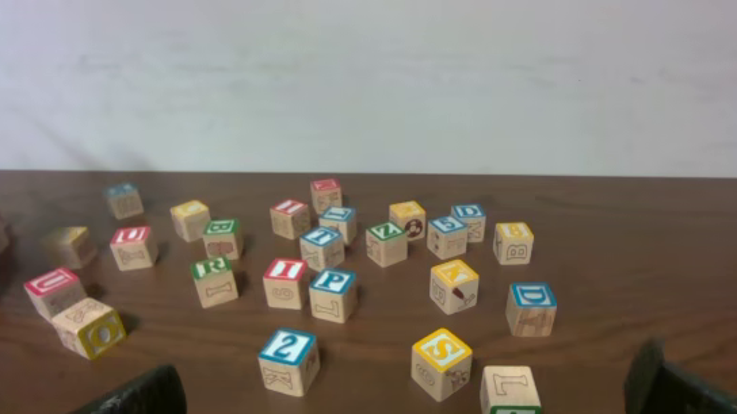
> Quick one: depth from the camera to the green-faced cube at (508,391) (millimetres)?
258 millimetres
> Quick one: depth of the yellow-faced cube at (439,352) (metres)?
0.281 metres
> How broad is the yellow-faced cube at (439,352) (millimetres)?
40 millimetres
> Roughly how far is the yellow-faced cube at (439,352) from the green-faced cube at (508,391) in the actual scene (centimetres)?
4.8 centimetres
